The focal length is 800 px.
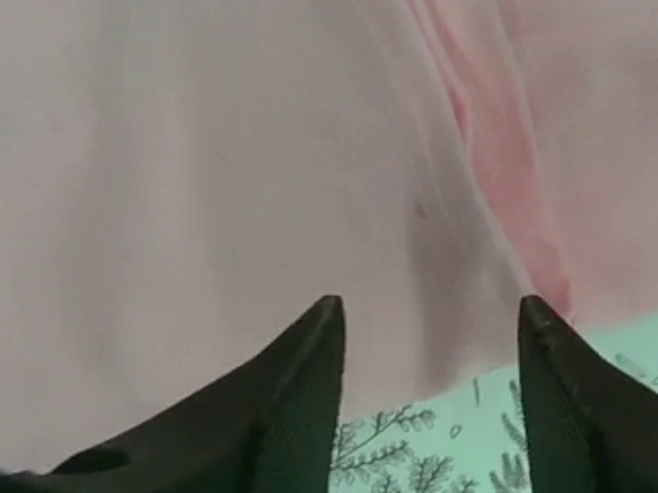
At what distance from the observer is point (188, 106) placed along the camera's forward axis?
0.201m

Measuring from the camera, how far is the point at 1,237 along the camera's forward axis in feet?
0.733

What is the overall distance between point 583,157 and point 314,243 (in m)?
0.070

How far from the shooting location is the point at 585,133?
0.601 ft

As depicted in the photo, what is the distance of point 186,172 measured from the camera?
0.206 metres

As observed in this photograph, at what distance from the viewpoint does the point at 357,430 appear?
23.0 cm

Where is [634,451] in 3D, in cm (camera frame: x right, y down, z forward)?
(3.0, 2.0, 7.6)

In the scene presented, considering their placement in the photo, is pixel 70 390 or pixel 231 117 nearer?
pixel 231 117

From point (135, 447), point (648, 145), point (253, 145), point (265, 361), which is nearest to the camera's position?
point (135, 447)

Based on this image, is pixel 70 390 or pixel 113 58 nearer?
pixel 113 58

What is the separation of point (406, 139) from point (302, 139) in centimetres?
2.5

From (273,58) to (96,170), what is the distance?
0.182 ft

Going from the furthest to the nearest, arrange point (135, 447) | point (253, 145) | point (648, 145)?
point (253, 145)
point (648, 145)
point (135, 447)

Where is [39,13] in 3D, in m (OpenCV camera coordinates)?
(-0.069, -0.057, 0.202)

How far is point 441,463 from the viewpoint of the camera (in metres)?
0.227

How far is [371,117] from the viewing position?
7.51 inches

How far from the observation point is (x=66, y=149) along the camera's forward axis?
21.1 cm

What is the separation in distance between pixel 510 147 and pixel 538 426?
0.297ft

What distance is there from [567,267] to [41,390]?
0.487 feet

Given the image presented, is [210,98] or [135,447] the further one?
[210,98]

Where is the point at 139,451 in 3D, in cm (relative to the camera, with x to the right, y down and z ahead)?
(-1.8, 2.0, 8.2)

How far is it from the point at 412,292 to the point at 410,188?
27mm

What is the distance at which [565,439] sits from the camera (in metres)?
0.089
